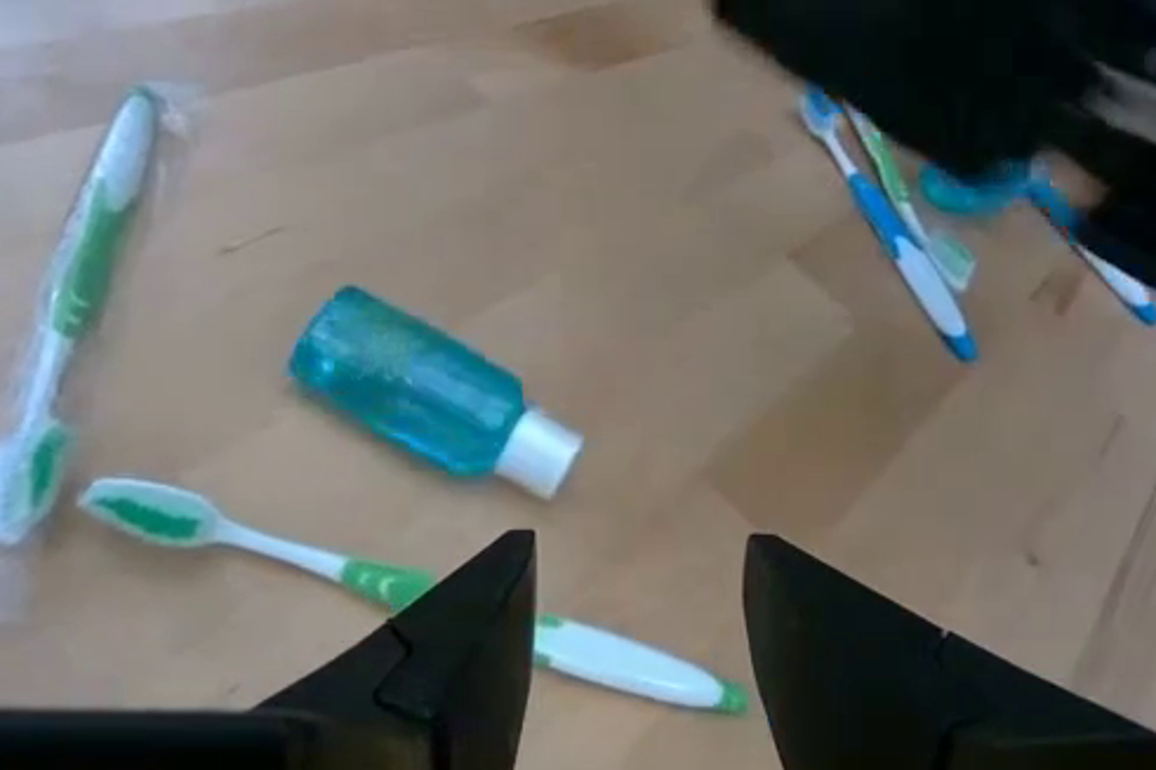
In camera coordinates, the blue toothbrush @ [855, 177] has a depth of 15.8 inches.
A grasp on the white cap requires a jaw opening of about 0.8 inches.
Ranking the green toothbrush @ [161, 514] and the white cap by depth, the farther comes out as the white cap.
